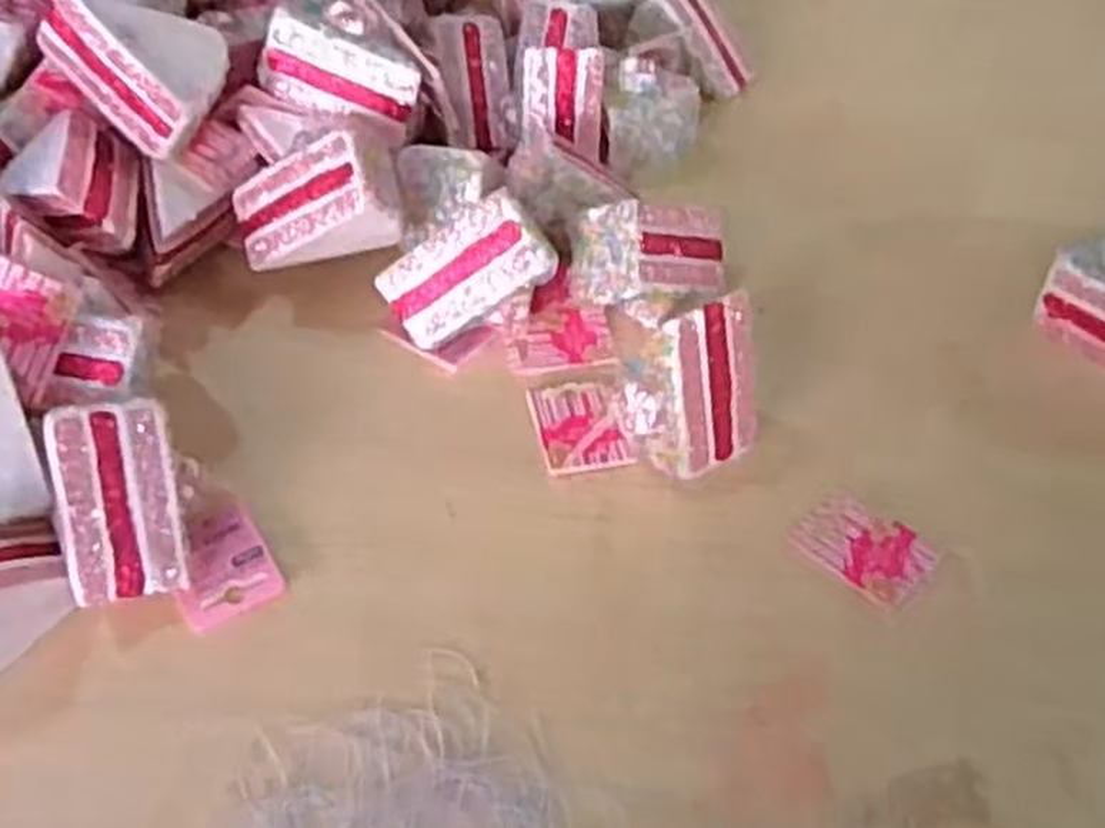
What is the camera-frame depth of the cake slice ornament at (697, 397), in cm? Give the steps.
Opposite edges: (692, 307), (691, 479)
Actual size parallel to the image plane ~ 8.1 cm
Size in the image = sqrt((692 - 691)**2 + (479 - 307)**2) = 172 px
Focal length ~ 1110 px
Distance from the camera = focal length * actual size / size in the image = 1110 * 8.1 / 172 = 52.3 cm
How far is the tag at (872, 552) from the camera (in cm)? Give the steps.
Opposite edges: (808, 512), (921, 585)
Actual size parallel to the image plane ~ 6.2 cm
Size in the image = sqrt((921 - 808)**2 + (585 - 512)**2) = 135 px
Distance from the camera = focal length * actual size / size in the image = 1110 * 6.2 / 135 = 51.0 cm
